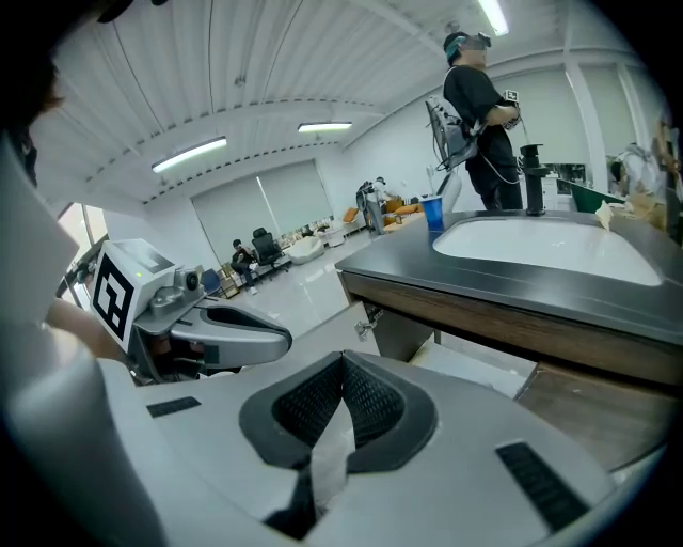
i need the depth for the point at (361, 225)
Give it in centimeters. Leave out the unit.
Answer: 497.5
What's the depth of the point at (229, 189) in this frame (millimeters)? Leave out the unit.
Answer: 3279
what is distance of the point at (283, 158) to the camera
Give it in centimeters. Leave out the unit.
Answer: 365.1
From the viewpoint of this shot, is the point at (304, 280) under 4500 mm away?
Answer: Yes
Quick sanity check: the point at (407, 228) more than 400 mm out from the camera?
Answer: Yes
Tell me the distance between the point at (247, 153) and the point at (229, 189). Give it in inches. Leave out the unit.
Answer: 39.0
